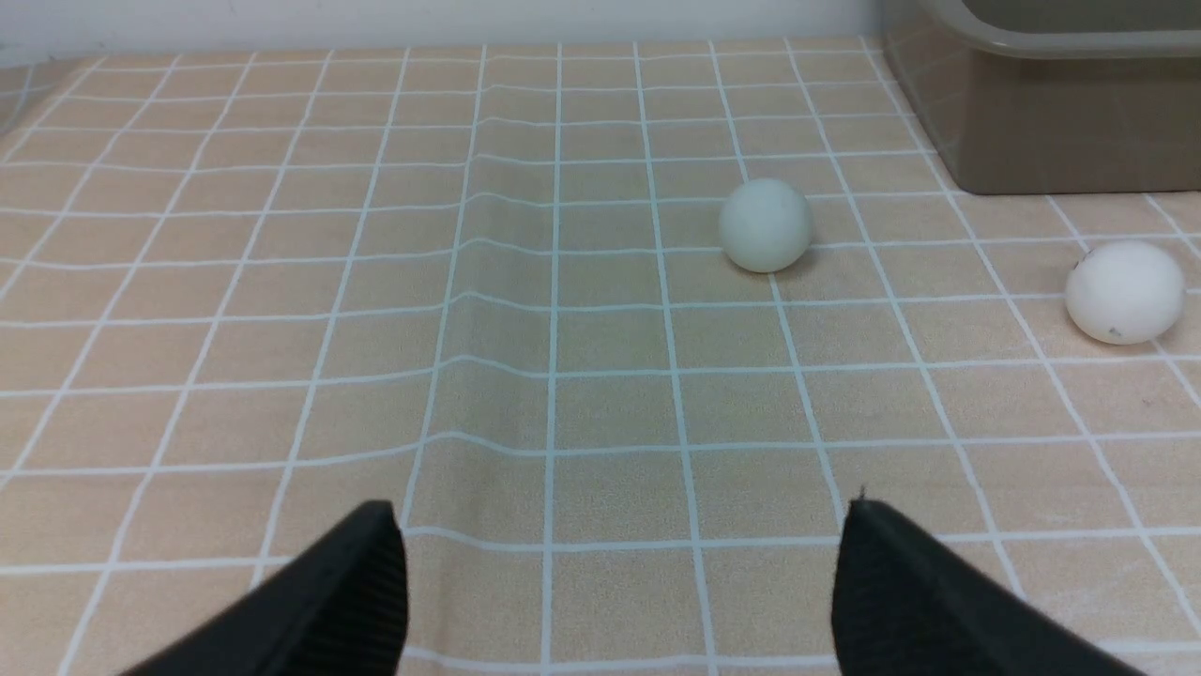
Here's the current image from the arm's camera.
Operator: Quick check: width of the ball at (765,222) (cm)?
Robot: Approximately 3.9 cm
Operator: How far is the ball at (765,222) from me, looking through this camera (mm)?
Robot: Approximately 348 mm
